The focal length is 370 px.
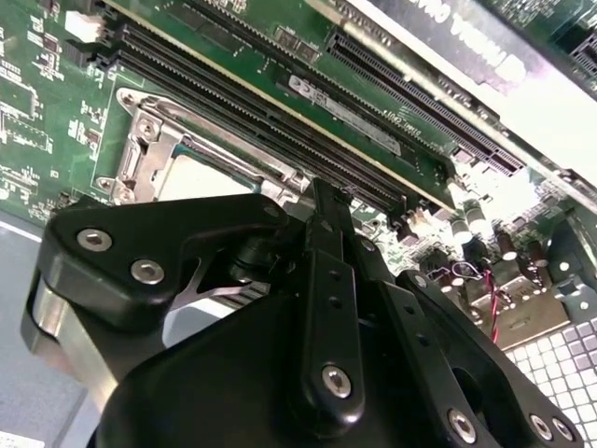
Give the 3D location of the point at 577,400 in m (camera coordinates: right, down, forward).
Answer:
(0.113, 0.072, 0.147)

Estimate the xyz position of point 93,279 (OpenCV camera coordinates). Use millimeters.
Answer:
(-36, 10, 65)

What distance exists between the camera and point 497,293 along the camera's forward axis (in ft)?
0.608

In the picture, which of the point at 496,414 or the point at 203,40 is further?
the point at 203,40

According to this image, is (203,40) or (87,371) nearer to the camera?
(87,371)

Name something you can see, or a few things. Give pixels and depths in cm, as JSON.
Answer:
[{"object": "cover", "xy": [149, 141], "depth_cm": 16.1}]

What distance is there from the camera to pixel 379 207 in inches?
6.71

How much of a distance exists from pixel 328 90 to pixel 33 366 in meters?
0.194

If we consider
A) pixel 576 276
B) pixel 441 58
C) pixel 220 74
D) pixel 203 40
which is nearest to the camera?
pixel 441 58

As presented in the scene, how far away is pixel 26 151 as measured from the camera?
0.183m

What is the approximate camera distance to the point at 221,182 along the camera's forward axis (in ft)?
0.554

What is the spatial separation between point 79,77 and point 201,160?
0.059 metres

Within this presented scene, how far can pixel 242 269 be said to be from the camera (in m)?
0.106

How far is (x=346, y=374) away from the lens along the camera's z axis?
65 mm

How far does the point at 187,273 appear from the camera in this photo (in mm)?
92

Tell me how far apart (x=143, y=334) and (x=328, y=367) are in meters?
0.036

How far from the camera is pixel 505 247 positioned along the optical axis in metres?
0.174
